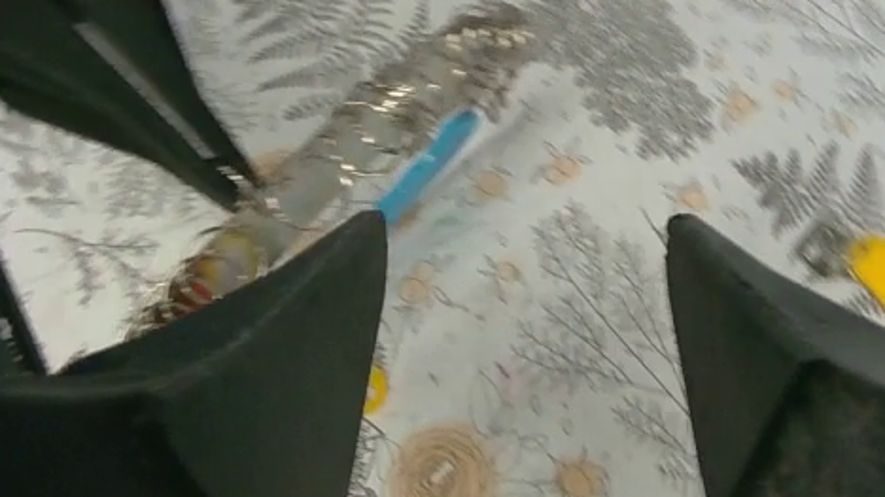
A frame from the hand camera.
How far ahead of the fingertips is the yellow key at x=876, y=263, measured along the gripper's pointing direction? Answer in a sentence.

The remaining forward travel before the fingers are even with the yellow key at x=876, y=263 is 0.087 m.

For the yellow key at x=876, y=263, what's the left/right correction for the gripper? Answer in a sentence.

Seen from the wrist camera, the yellow key at x=876, y=263 is offset from the fingertips by 0.154 m right.

